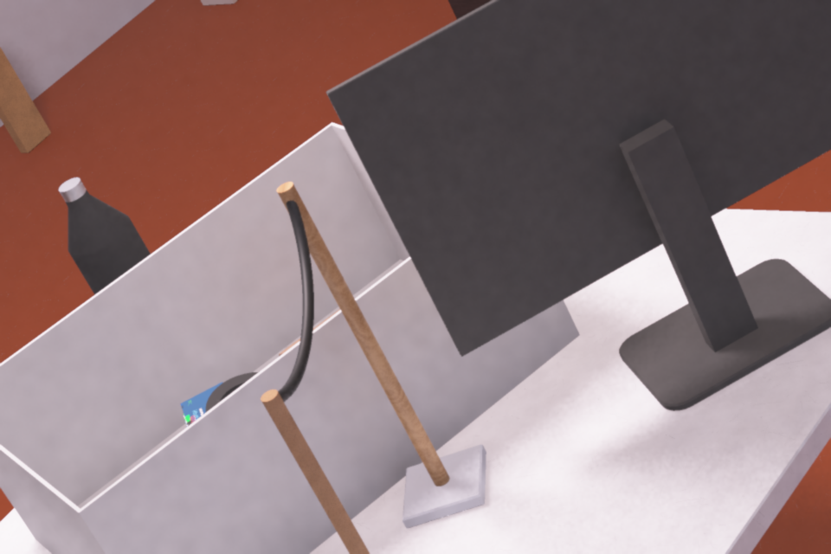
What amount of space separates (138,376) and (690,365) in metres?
0.718

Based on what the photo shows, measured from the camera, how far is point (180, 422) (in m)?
2.701

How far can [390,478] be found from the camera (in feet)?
7.881

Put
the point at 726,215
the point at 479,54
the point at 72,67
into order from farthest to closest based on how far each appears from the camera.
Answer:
the point at 72,67, the point at 726,215, the point at 479,54

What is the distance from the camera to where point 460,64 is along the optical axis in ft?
7.044

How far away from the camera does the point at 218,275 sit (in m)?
2.681

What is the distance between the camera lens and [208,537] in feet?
7.522

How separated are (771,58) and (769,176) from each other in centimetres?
13.3

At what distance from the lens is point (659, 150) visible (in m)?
2.220

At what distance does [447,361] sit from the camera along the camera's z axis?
240.6 centimetres

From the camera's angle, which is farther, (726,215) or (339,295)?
(726,215)

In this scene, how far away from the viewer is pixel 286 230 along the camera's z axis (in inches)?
107.03

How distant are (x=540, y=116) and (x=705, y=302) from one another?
0.291 metres

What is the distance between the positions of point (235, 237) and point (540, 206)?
1.872 ft

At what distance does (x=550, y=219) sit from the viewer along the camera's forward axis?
2246 mm

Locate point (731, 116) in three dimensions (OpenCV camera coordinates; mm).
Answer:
(334, -170, 2259)

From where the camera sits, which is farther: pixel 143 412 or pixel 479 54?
pixel 143 412

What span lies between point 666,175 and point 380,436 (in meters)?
0.439

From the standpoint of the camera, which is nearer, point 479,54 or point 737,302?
point 479,54

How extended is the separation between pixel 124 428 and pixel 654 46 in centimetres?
87.3

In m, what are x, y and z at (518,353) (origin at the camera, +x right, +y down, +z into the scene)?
(0.118, 0.088, 2.457)

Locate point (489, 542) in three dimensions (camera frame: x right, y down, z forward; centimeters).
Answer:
(7.8, 27.9, 224.8)

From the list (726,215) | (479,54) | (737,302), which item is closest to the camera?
(479,54)
